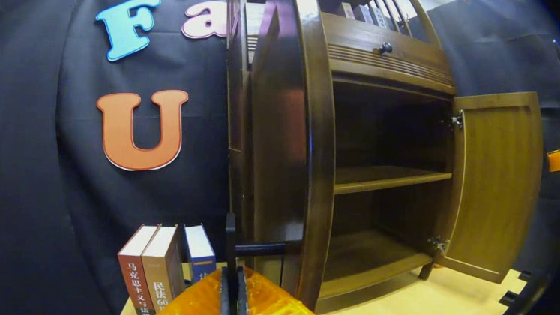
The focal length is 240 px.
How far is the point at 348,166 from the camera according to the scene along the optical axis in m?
0.711

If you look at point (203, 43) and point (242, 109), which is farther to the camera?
point (203, 43)

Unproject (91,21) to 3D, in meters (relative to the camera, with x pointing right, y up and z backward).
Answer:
(-0.663, 0.604, -0.547)

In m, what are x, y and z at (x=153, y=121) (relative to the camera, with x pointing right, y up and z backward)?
(-0.400, 0.134, -0.682)

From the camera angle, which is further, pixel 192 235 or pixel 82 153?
pixel 82 153

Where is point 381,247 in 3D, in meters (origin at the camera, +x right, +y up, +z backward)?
(0.333, -0.311, -0.659)

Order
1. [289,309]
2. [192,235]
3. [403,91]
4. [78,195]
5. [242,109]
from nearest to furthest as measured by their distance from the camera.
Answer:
[289,309] → [242,109] → [192,235] → [403,91] → [78,195]

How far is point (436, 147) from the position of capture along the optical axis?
1.851 ft

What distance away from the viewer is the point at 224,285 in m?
0.103

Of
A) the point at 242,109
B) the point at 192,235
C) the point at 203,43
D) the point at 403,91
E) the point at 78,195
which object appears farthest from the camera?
the point at 203,43

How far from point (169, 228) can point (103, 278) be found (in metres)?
0.609

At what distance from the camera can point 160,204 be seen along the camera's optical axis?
703 millimetres

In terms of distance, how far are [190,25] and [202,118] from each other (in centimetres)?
41.0

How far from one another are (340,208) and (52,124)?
100.4 cm

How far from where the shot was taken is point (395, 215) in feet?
2.418

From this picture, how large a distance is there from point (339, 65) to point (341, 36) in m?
0.075

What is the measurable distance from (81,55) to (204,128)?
56.1cm

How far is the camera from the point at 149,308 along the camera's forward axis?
0.974 feet

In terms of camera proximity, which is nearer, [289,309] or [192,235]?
[289,309]

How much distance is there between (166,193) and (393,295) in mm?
771

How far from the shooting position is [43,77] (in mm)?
415

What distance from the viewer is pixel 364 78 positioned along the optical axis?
0.397 metres

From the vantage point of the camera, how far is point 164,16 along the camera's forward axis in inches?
26.34
